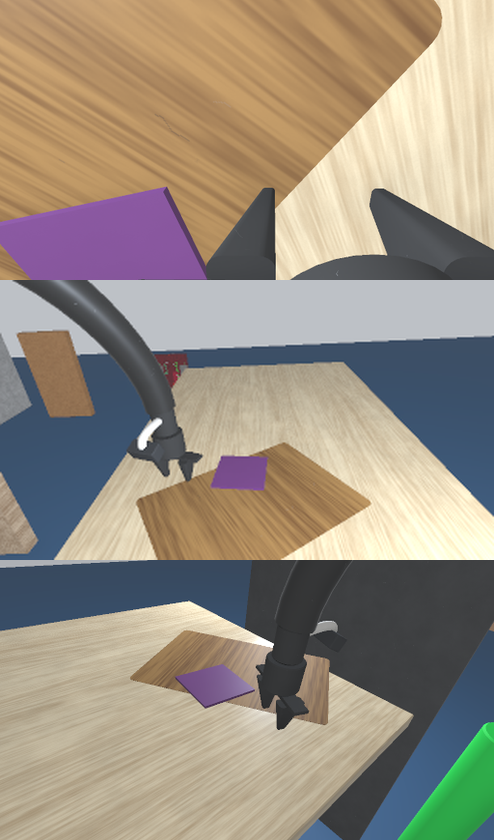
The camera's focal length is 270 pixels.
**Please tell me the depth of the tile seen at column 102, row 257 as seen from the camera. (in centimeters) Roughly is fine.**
16 centimetres

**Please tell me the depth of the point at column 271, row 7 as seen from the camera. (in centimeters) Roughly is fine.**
10 centimetres

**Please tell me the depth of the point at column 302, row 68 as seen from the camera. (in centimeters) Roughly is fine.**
11 centimetres

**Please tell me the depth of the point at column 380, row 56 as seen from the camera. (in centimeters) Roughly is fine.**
10 centimetres

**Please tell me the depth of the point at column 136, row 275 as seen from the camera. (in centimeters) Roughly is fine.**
17 centimetres

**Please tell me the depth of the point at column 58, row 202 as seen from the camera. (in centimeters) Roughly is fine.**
16 centimetres

